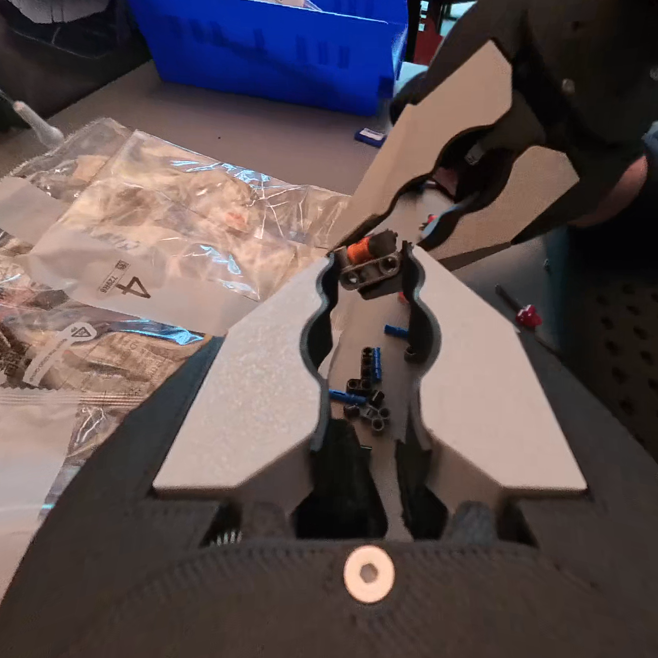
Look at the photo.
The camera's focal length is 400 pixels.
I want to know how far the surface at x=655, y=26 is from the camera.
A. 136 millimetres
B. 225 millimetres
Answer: A
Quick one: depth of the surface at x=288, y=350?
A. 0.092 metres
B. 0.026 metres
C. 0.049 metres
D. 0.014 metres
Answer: A
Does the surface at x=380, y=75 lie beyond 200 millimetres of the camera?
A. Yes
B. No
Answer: A
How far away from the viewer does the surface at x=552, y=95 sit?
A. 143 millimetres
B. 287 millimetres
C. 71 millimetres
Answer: A
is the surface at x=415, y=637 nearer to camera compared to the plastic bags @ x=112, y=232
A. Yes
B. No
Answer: A
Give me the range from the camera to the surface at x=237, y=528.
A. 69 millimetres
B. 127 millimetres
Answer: A
